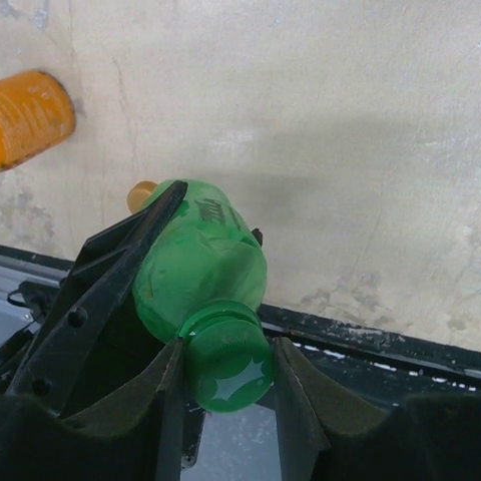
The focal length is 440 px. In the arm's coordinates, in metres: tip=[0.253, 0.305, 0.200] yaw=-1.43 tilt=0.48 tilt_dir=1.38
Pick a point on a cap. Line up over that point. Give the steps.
Cap: pixel (227, 348)
Spot straight below the gripper: (230, 353)
Error right in the image ≈ 0.001 m
Error up in the image ≈ 0.009 m
Image right, in the arm's axes = (cos(yaw), sin(yaw)) = (cos(-1.43), sin(-1.43)) = (0.140, -0.990)
Image up, in the arm's axes = (-sin(yaw), cos(yaw)) = (0.990, 0.140)
Move = error right × image right + error up × image up = 0.001 × (0.140, -0.990) + 0.009 × (0.990, 0.140) = (0.009, 0.000) m
New position = tip + move = (0.253, 0.305) + (0.009, 0.000) = (0.262, 0.305) m
Length of the move = √(0.009² + 0.000²) = 0.009 m
Lined up before moving (within 0.02 m)? 0.009 < 0.02, so yes
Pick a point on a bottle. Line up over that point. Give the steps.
Bottle: pixel (6, 119)
Spot straight below the gripper: (230, 353)
Error right in the image ≈ -0.241 m
Error up in the image ≈ 0.013 m
Image right, in the arm's axes = (cos(yaw), sin(yaw)) = (cos(-1.43), sin(-1.43)) = (0.140, -0.990)
Image up, in the arm's axes = (-sin(yaw), cos(yaw)) = (0.990, 0.140)
Move = error right × image right + error up × image up = -0.241 × (0.140, -0.990) + 0.013 × (0.990, 0.140) = (-0.021, 0.240) m
New position = tip + move = (0.253, 0.305) + (-0.021, 0.240) = (0.232, 0.545) m
Length of the move = √((-0.021)² + 0.240²) = 0.241 m
Lined up before moving (within 0.02 m)? 0.241 ≥ 0.02, so no
